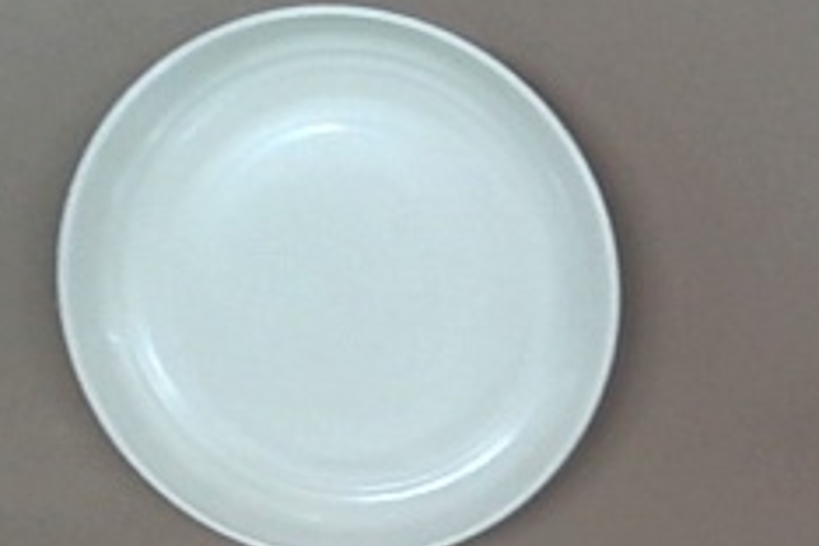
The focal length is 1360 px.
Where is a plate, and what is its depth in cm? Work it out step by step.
Location: (341, 253)
Endpoints: (61, 285), (617, 285)
Span in pixels = 617 − 61 = 556 px
Actual span ≈ 19.8 cm
Depth = focal length × actual span / span in pixels = 1360 × 19.8 / 556 = 48.4 cm
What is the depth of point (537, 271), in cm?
49.1
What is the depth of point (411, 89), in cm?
47.2
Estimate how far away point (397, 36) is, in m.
0.456
